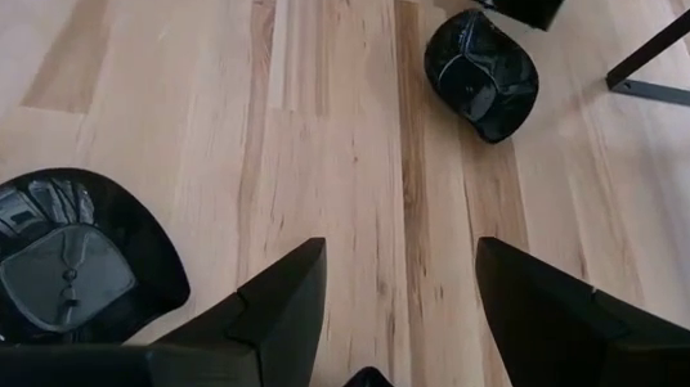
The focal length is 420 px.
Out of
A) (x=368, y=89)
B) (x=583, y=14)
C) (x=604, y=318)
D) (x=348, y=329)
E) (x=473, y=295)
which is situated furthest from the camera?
(x=583, y=14)

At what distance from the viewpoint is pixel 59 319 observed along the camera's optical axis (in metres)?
0.197

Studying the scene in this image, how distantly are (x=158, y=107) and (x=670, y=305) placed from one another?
0.362m

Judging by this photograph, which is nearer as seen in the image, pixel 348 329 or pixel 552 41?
pixel 348 329

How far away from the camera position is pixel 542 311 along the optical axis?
7.2 cm

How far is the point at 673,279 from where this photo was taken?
29.1cm

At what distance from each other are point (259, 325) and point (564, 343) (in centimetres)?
4.9

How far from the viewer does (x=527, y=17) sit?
0.316m

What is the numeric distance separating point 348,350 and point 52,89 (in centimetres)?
21.5

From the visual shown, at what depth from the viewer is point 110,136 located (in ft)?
0.765

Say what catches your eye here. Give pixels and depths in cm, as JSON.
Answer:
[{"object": "glossy black leaf-shaped plate", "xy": [58, 259], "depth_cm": 20.4}]

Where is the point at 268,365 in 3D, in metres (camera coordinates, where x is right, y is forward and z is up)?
(-0.011, 0.063, -0.026)

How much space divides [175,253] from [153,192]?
4.8cm

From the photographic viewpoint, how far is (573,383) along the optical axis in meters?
0.065

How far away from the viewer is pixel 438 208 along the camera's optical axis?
26.5 cm

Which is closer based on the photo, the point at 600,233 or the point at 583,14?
the point at 600,233

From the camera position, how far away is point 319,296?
97 mm

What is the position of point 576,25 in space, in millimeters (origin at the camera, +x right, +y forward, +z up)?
(210, 361, 153)
